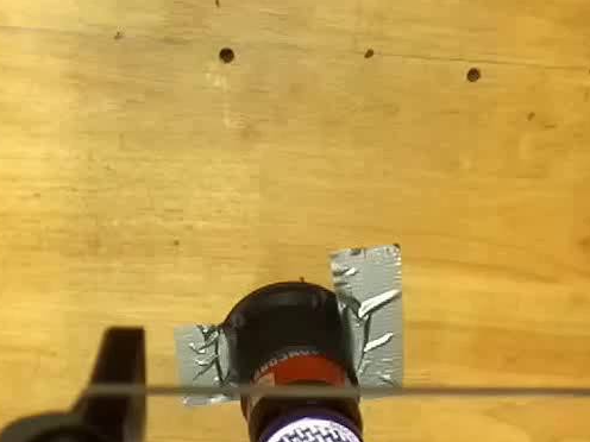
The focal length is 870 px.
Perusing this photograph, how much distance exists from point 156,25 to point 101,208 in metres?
0.129

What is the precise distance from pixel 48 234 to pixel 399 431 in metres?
0.307

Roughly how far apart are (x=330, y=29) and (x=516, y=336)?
0.269m

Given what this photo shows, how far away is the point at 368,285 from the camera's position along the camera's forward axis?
62.7cm

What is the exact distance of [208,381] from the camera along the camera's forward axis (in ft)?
2.122

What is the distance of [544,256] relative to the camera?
632 mm

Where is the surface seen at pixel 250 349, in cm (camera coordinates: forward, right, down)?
(59.3, -3.1, 8.8)

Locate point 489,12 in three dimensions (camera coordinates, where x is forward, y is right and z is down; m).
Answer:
(0.562, 0.120, -0.130)

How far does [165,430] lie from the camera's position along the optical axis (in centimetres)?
65.9

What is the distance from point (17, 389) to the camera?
2.076 ft

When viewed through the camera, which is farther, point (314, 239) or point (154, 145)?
point (314, 239)

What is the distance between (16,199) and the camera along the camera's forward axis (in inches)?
22.66

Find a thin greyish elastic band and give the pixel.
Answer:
(485, 392)

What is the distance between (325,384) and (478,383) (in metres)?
0.181

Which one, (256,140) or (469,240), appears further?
(469,240)

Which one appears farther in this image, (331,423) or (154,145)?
(154,145)

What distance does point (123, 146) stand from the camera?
56.9cm

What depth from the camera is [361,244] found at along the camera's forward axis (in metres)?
0.615
